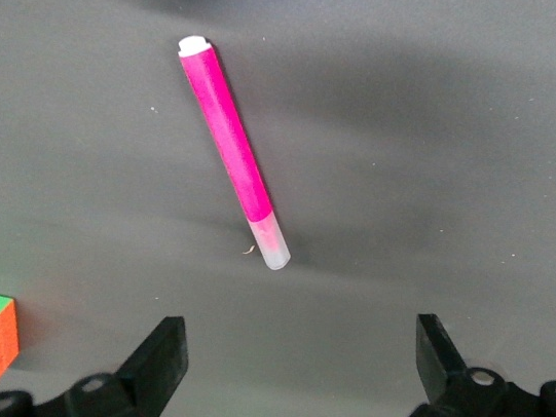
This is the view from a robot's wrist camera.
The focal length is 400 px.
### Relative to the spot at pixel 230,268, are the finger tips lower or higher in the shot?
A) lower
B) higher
A) lower

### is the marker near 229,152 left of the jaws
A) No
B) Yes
B) Yes

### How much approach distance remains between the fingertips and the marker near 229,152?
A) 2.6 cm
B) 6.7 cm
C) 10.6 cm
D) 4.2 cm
D) 4.2 cm

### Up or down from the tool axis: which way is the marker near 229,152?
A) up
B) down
A) up

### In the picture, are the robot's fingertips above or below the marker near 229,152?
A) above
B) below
B) below

